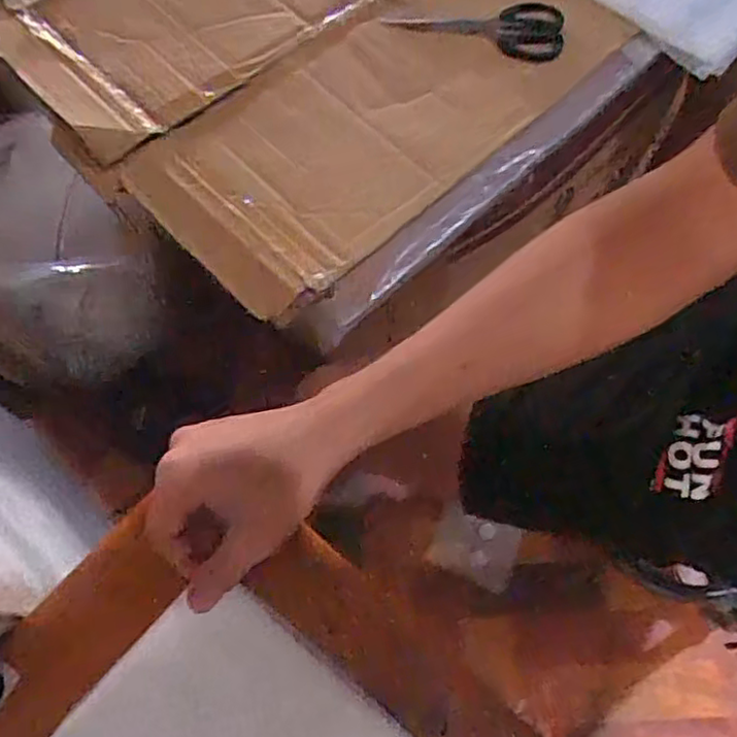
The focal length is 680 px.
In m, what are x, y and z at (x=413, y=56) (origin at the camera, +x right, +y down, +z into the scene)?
(0.045, -0.311, 0.665)

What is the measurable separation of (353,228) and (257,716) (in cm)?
38.0

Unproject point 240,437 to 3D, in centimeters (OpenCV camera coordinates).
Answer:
(-7.4, 4.0, 39.5)

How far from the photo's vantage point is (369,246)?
58.5 centimetres

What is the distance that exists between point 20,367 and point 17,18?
43.3cm

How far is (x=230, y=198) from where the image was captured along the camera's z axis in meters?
0.60

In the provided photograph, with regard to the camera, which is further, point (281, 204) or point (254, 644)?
point (281, 204)

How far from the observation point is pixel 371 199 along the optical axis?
607 mm

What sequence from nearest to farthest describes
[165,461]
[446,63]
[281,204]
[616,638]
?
[165,461]
[281,204]
[446,63]
[616,638]

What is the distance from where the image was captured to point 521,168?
0.62 m

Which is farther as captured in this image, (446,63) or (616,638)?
(616,638)

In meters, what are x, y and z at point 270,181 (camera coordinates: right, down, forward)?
(-0.089, -0.171, 0.615)

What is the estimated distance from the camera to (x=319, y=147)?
63.6 centimetres

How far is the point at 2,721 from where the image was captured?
391 millimetres

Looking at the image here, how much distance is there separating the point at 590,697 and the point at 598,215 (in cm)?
78.1

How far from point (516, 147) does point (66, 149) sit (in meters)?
0.42

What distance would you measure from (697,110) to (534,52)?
0.19 m

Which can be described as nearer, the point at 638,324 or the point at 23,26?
the point at 638,324

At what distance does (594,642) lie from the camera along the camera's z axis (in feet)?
3.17

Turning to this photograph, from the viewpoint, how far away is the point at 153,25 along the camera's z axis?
67.4 cm

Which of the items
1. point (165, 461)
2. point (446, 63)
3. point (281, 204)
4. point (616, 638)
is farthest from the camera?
point (616, 638)

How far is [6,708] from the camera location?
39.4 centimetres

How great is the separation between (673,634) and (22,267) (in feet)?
3.21
